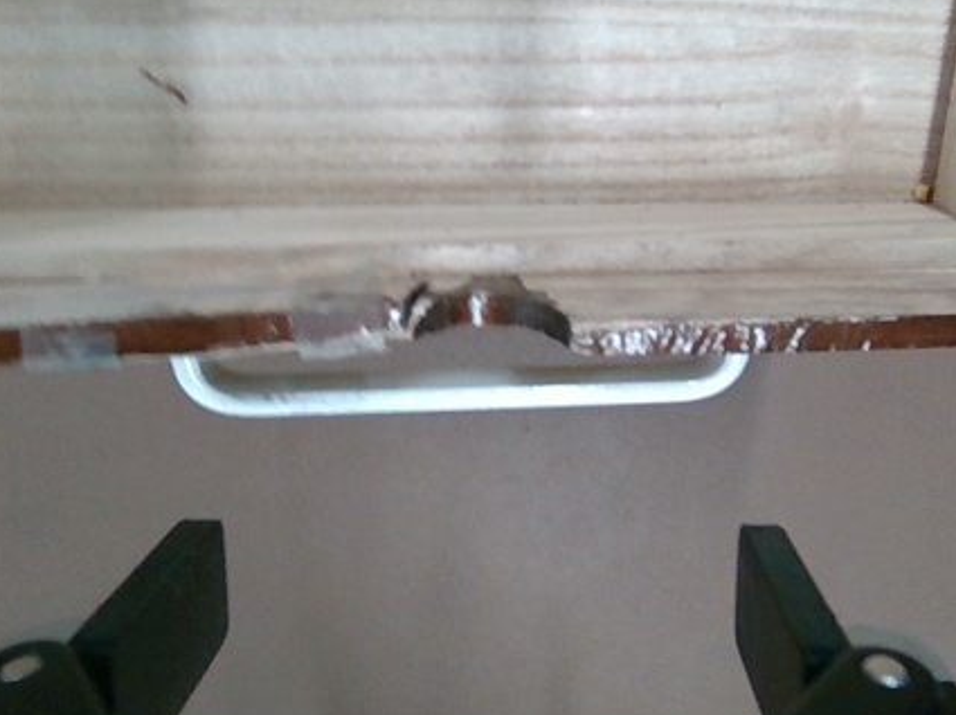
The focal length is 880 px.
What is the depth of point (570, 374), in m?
0.259
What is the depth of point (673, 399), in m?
0.260
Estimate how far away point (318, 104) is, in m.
0.250
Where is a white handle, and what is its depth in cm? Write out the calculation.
Position in the image: (228, 392)
Opposite edges: (181, 386), (729, 386)
Apparent span = 729 - 181 = 548 px
Actual span ≈ 15.7 cm
Depth = focal length * actual span / apparent span = 880 * 15.7 / 548 = 25.2 cm
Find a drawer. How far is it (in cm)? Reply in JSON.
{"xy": [644, 28], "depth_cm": 25.8}
